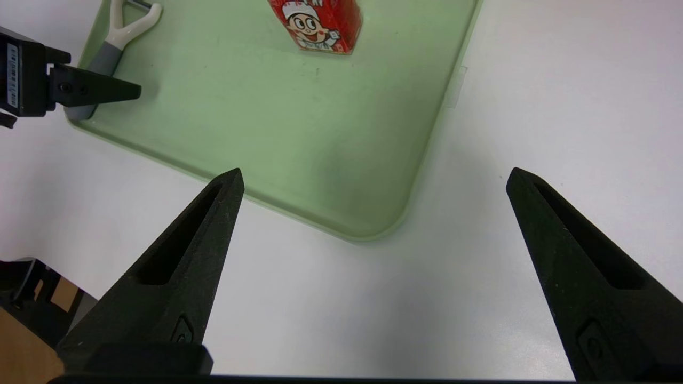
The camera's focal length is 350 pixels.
The camera's distance to pixel <452, 369> comes out to 0.216m.
The camera sees pixel <236, 152> at a depth of 0.296m.
The distance between the lens and pixel <108, 215> is 0.337m.
